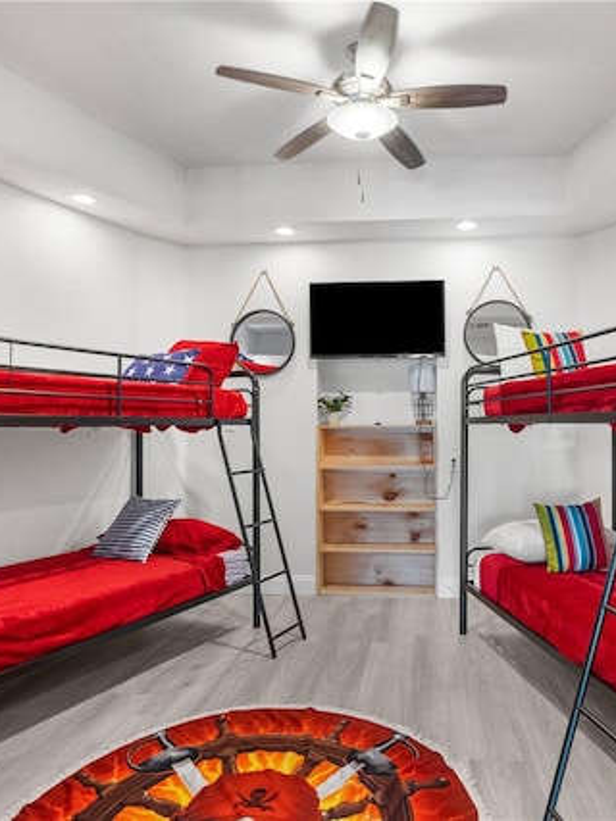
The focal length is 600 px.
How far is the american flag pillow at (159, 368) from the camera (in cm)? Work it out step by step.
Opposite edges: (123, 371), (191, 366)
Real size ≈ 35.0 cm
Apparent size = √((191 - 123)² + (371 - 366)²) = 68 px
Distance from the camera = focal length · real size / apparent size = 600 · 35.0 / 68 = 308.8 cm
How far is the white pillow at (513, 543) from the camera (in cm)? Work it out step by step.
Opposite edges: (480, 543), (545, 543)
Real size ≈ 33.2 cm
Apparent size = 545 - 480 = 65 px
Distance from the camera = focal length · real size / apparent size = 600 · 33.2 / 65 = 306.5 cm
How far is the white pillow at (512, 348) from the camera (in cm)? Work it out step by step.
Opposite edges: (514, 327), (514, 377)
Real size ≈ 27.6 cm
Apparent size = 377 - 327 = 50 px
Distance from the camera = focal length · real size / apparent size = 600 · 27.6 / 50 = 331.2 cm
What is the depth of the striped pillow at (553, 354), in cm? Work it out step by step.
Opposite edges: (525, 348), (585, 348)
Real size ≈ 28.5 cm
Apparent size = 585 - 525 = 60 px
Distance from the camera = focal length · real size / apparent size = 600 · 28.5 / 60 = 285.0 cm
